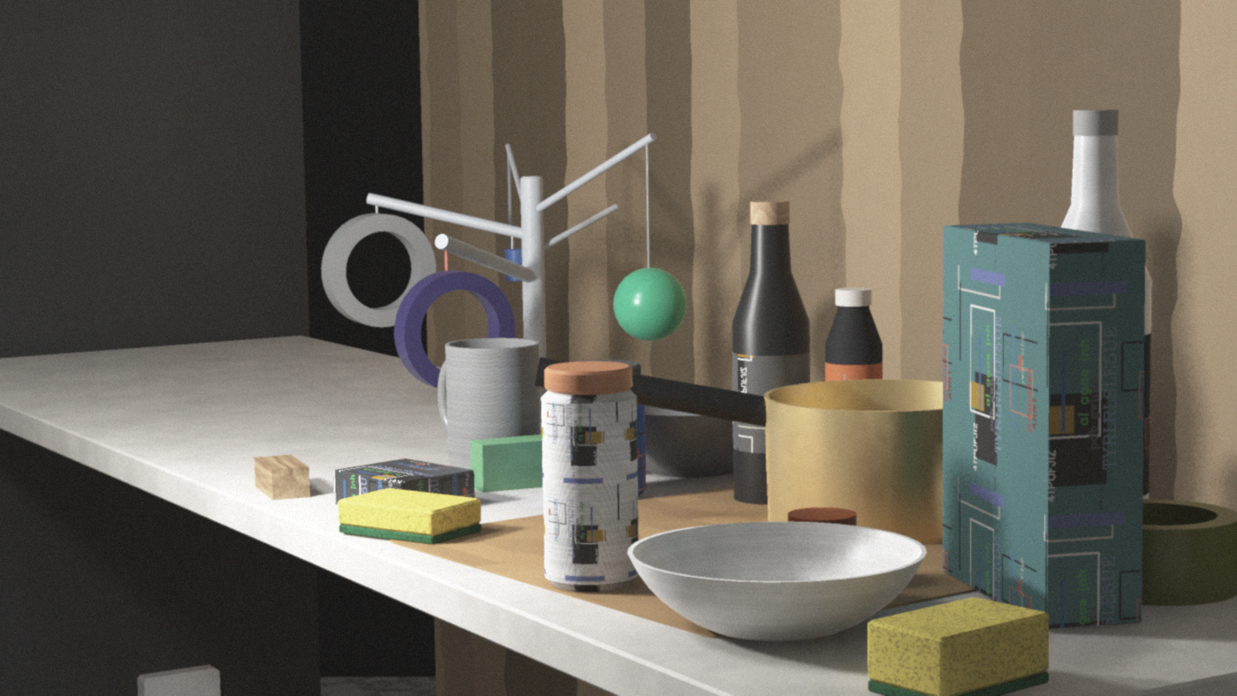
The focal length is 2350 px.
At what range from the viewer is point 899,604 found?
1461mm

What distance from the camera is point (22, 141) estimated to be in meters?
2.831

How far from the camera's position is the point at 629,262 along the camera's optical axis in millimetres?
2680

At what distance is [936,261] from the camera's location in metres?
2.195

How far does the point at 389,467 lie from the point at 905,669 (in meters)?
0.691

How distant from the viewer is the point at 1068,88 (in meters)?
2.019

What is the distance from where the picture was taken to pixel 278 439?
7.131 ft

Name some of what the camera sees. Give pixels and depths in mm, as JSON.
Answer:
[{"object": "pot", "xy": [833, 444], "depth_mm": 1640}, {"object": "sponge", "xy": [959, 650], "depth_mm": 1226}]

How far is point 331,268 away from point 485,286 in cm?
20.0

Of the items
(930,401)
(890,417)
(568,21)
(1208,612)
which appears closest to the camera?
(1208,612)

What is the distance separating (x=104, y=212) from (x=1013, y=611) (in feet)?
6.075

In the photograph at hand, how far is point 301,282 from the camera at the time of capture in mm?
3033

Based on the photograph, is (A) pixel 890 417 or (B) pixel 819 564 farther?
(A) pixel 890 417

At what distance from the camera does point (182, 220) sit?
2.943 meters

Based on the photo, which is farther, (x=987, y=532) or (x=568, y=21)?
(x=568, y=21)

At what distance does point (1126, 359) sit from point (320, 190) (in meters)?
3.441

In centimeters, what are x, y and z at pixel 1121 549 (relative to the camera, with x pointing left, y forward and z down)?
(-29.8, 139.2, 12.0)

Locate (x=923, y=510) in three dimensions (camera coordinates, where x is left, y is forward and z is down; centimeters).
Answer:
(-21.3, 163.9, 11.4)
